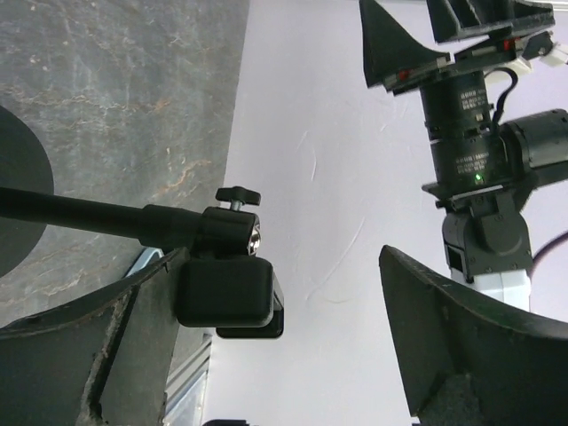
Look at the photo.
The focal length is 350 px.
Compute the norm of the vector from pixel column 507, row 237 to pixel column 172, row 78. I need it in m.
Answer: 0.399 metres.
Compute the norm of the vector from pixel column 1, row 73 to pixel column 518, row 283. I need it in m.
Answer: 0.432 metres.
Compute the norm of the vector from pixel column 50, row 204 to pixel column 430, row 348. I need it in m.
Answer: 0.188 metres.
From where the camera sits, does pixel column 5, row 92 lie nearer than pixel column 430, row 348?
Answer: No.
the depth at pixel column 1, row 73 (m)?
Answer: 0.212 metres.
